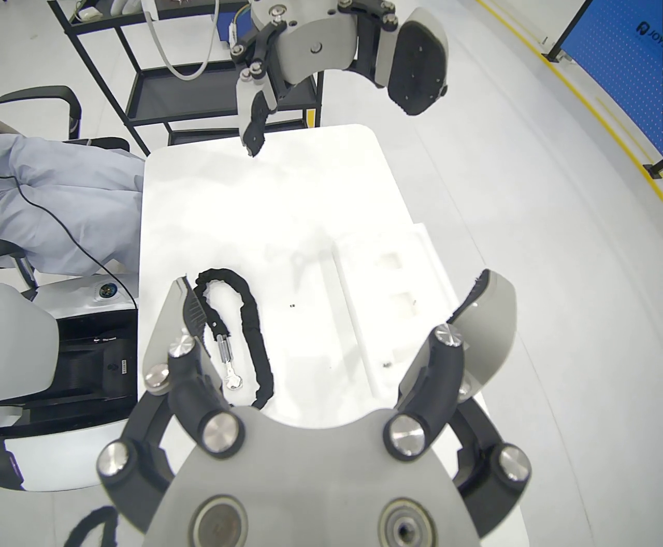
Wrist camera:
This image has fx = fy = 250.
distance camera to the lock @ (258, 336):
45.9 cm
the metal cylinder @ (224, 352) to the key @ (236, 382) straight line:
5.7 cm
the point at (497, 21) depth:
251.8 cm
